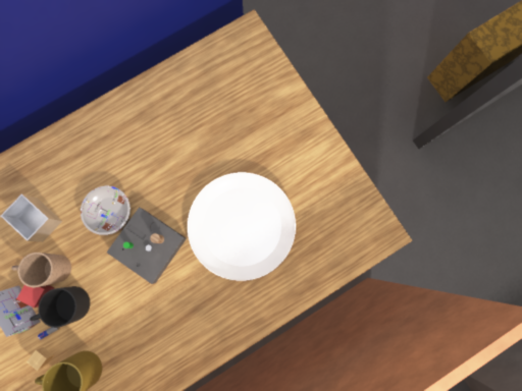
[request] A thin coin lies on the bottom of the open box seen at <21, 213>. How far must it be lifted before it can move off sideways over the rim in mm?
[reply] 65
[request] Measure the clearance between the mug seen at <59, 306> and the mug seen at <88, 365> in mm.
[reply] 72
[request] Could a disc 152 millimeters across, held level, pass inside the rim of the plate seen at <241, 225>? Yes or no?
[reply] Yes.
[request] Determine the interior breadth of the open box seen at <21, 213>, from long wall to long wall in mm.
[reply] 65
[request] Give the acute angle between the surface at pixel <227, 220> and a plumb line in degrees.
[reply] 90
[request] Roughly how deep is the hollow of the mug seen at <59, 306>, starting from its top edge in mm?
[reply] 74
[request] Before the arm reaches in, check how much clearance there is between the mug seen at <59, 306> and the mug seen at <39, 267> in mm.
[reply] 15
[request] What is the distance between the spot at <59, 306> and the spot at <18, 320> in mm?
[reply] 88
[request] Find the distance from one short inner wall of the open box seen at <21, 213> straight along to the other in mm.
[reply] 87
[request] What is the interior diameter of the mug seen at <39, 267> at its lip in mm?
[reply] 72
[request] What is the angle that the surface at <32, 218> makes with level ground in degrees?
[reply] 0
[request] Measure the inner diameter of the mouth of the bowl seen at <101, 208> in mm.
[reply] 114
